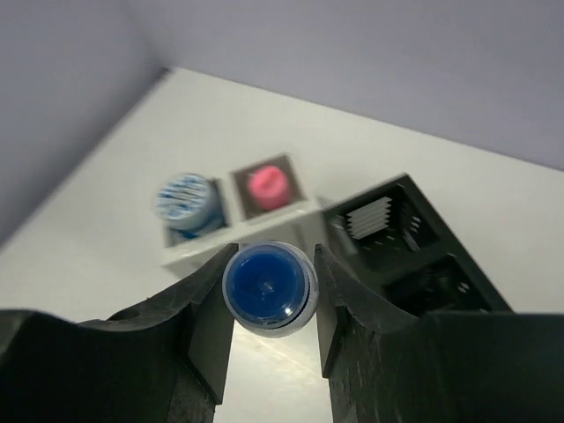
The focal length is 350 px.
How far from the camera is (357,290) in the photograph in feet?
0.308

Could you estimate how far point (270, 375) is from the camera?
42.3 cm

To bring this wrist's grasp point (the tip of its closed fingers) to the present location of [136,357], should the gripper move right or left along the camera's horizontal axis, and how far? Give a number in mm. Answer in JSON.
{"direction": "left", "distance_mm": 17}

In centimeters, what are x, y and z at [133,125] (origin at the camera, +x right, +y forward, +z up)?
(-32.3, 71.0, 17.2)

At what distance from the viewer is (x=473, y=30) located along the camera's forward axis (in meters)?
0.404

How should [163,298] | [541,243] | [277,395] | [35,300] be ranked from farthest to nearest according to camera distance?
[35,300] > [541,243] > [277,395] > [163,298]

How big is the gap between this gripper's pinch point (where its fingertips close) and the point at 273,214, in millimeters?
240

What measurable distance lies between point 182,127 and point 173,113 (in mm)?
52

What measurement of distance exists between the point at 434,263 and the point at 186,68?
69.1cm

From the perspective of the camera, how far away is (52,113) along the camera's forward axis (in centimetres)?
64.9

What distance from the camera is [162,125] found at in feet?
2.279

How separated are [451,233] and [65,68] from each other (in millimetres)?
717

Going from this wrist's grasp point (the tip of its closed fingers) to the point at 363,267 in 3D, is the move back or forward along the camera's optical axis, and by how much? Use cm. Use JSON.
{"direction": "forward", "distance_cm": 19.1}

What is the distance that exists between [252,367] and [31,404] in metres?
0.435

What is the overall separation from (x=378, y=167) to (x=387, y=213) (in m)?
0.153

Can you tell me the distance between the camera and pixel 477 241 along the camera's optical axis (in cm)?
46.5

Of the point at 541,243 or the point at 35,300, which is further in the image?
the point at 35,300

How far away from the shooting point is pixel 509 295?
1.387 ft

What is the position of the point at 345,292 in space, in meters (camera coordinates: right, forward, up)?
(0.015, 0.092, -0.022)

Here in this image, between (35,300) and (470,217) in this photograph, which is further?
(35,300)

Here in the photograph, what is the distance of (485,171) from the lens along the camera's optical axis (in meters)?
0.517

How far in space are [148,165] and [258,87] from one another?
0.872 ft

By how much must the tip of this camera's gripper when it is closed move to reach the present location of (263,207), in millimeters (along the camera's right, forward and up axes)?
(-25, 248, 21)

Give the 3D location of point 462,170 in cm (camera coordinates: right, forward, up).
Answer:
(26.3, 52.4, 5.9)

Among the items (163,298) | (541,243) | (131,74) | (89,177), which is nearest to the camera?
(163,298)

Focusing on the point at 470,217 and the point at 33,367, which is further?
the point at 470,217

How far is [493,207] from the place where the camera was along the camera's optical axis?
48.5cm
